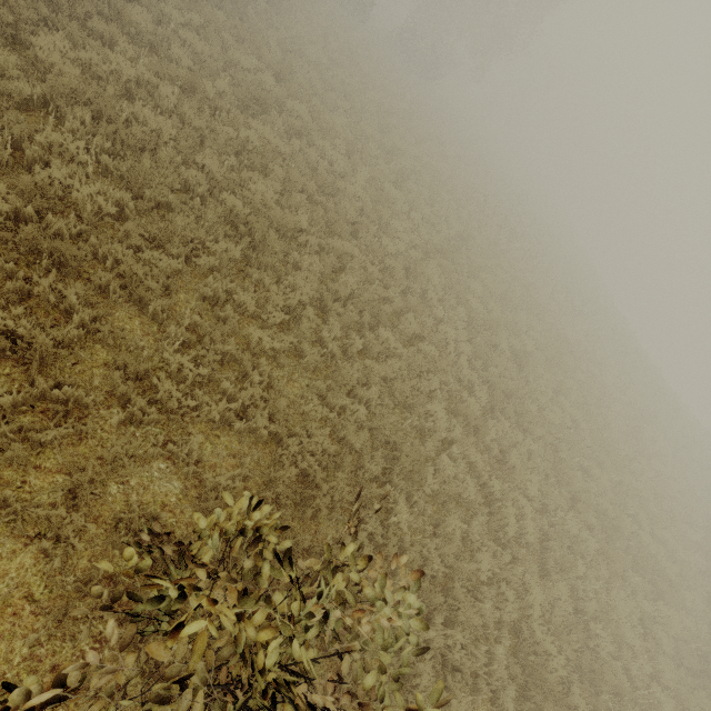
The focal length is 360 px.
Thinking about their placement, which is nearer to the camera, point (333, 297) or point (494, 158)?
point (333, 297)

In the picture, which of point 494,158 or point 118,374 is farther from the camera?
point 494,158

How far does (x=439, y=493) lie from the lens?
674cm

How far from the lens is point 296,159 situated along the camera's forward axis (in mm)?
9586

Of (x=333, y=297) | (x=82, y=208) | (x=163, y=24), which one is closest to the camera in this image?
(x=82, y=208)

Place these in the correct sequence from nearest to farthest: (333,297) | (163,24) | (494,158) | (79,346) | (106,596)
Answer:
(106,596) → (79,346) → (333,297) → (163,24) → (494,158)

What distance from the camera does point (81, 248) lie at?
16.4ft

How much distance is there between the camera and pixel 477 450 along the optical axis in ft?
26.0

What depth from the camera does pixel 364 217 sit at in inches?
429

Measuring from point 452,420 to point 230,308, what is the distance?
5.26 metres

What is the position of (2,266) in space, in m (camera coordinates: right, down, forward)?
(-4.17, -1.06, 4.21)

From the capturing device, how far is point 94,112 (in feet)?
20.5

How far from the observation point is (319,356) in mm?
6477

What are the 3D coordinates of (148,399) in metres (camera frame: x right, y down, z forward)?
(-2.52, 0.53, 4.32)

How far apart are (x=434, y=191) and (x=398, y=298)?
8.99 meters

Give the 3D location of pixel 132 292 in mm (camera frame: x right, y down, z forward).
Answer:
(-3172, -894, 5062)

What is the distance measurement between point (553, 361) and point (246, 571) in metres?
15.2

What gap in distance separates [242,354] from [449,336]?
6.07 m

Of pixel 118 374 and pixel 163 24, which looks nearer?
pixel 118 374

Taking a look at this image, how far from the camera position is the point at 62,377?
13.7ft

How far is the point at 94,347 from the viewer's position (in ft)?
15.0
